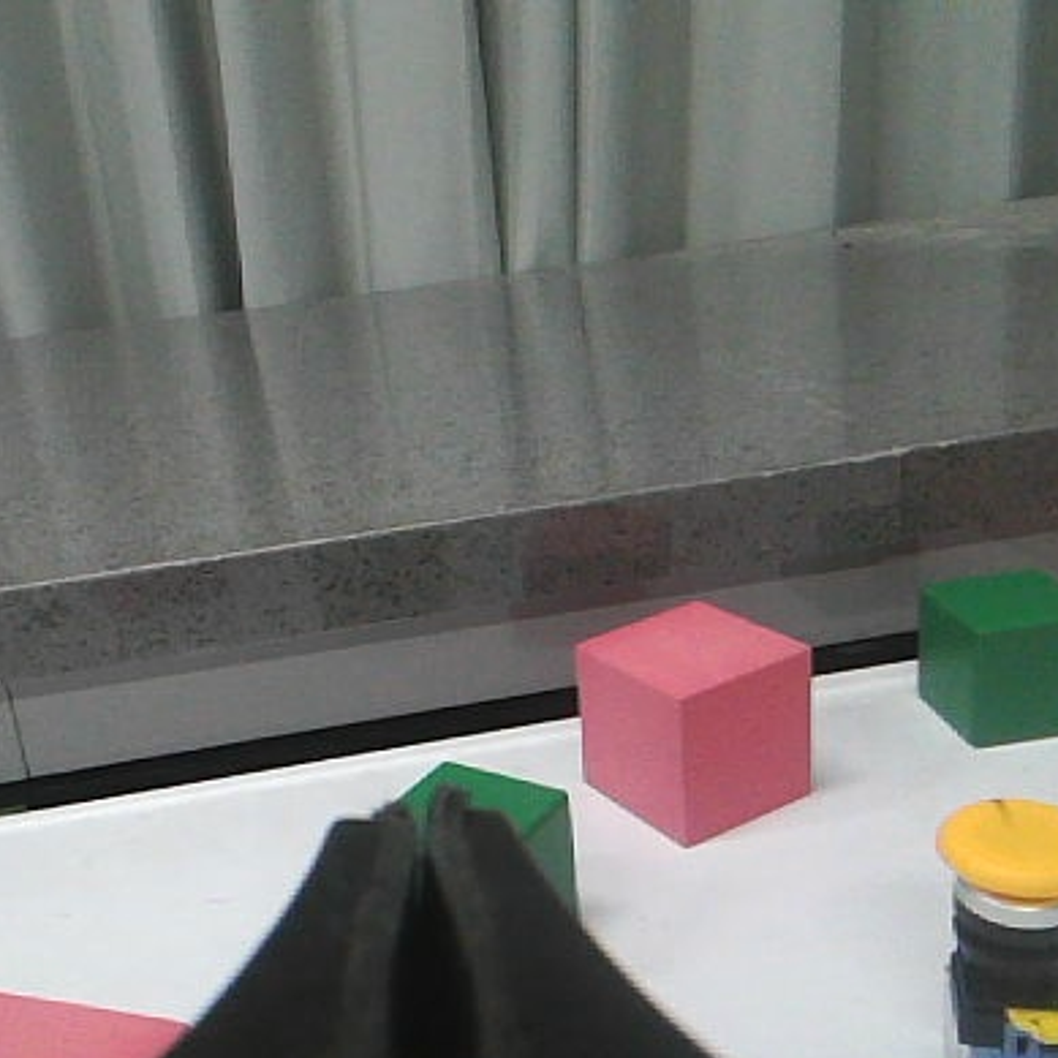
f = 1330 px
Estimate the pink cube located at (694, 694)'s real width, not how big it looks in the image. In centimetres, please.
8.1 centimeters.
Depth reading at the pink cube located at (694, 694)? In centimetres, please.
44.9 centimeters.
